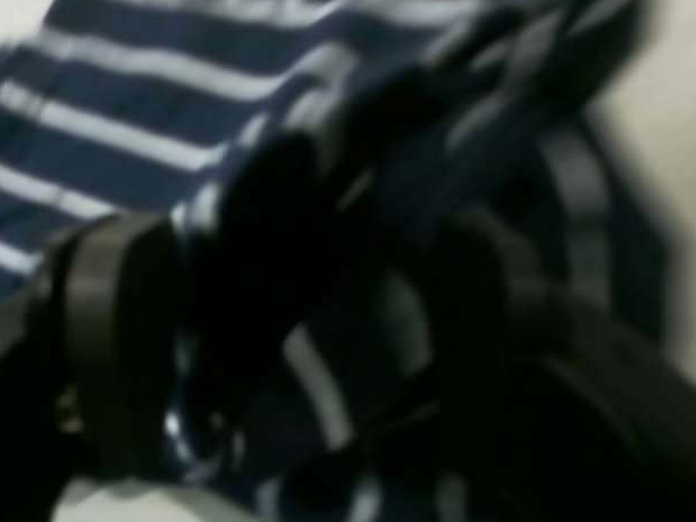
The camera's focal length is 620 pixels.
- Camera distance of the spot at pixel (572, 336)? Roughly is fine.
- It's 8 centimeters away.
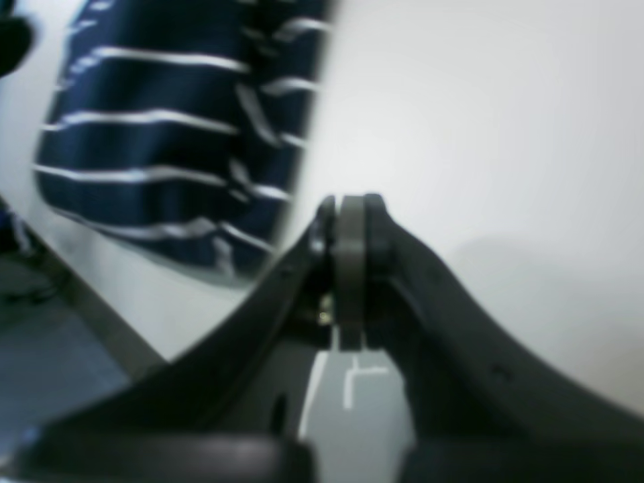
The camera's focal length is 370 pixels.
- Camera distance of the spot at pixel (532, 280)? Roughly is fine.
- It's 12 centimeters away.
